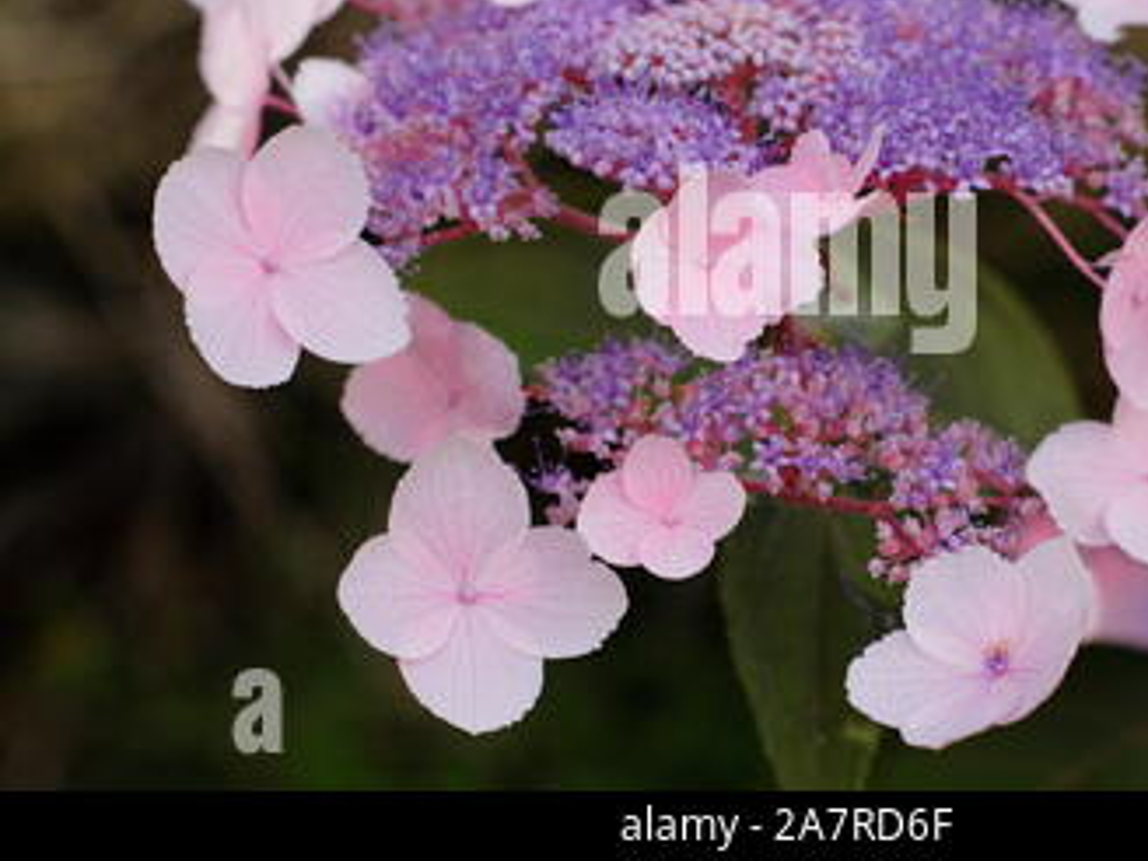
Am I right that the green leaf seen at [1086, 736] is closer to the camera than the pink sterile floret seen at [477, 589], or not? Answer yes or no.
No.

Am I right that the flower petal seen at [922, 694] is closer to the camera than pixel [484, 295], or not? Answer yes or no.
Yes.

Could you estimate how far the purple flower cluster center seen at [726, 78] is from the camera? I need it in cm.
38.1 cm.

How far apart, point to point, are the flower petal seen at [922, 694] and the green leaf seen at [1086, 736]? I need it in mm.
111 mm.

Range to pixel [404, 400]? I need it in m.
0.390 m.

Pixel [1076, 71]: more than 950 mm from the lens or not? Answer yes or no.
No.

